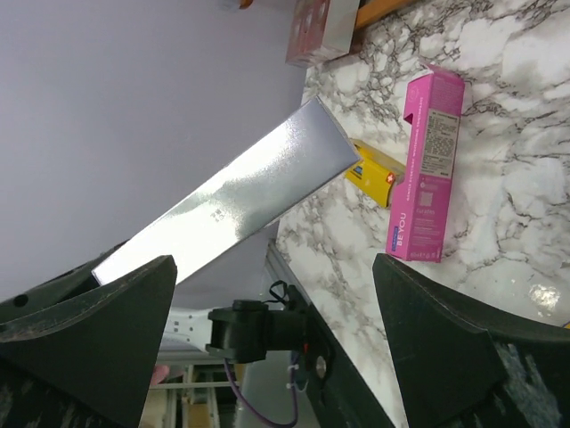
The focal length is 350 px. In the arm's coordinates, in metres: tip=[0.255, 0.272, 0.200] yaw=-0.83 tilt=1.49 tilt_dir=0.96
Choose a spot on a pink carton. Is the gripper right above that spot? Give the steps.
Pink carton: at (434, 98)
Going straight down, the gripper lands: right of the image
Gap right in the image ≈ -0.024 m
Gap up in the image ≈ 0.166 m
Image right, in the arm's axes = (cos(yaw), sin(yaw)) = (cos(-0.83), sin(-0.83)) = (0.675, -0.738)
Image up, in the arm's axes = (-sin(yaw), cos(yaw)) = (0.738, 0.675)
Move = gap right × image right + gap up × image up = -0.024 × (0.675, -0.738) + 0.166 × (0.738, 0.675) = (0.106, 0.130) m
Target = tip + move = (0.255, 0.272) + (0.106, 0.130) = (0.361, 0.402) m
Length of the move = √(0.106² + 0.130²) = 0.168 m
Lined up (within 0.02 m)? 0.168 ≥ 0.02, so no
